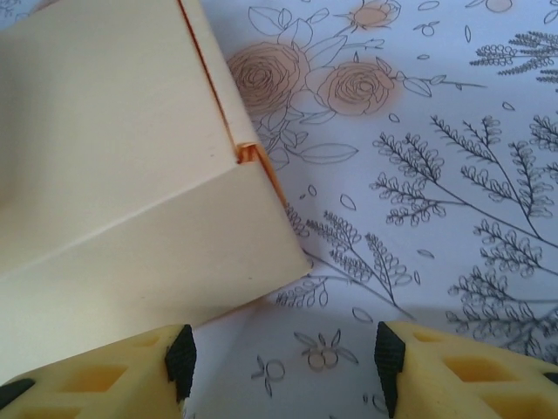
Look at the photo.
the paper box @ (144, 222) lateral side ... left
the paper box @ (144, 222) observed depth ... 0.074 metres
